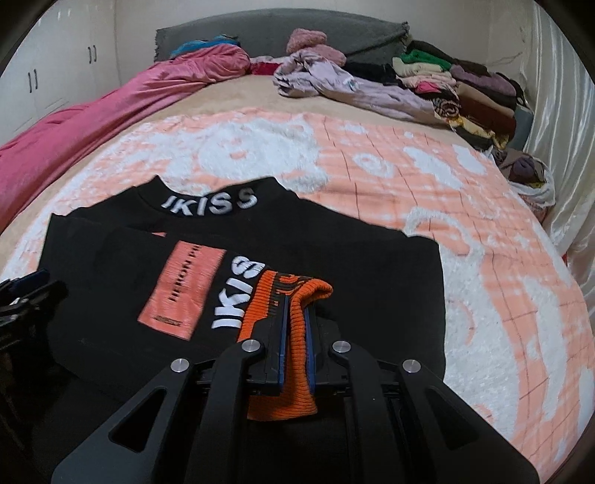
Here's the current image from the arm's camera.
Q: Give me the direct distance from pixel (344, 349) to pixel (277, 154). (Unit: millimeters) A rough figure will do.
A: About 279 millimeters
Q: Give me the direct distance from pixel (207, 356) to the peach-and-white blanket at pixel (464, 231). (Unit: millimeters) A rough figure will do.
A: About 270 millimeters
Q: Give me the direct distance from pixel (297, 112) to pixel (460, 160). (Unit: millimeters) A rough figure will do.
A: About 385 millimeters
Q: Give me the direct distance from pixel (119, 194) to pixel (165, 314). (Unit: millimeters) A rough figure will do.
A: About 166 millimeters
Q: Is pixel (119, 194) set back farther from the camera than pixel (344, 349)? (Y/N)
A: Y
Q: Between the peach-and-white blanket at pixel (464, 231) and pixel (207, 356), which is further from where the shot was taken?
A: The peach-and-white blanket at pixel (464, 231)
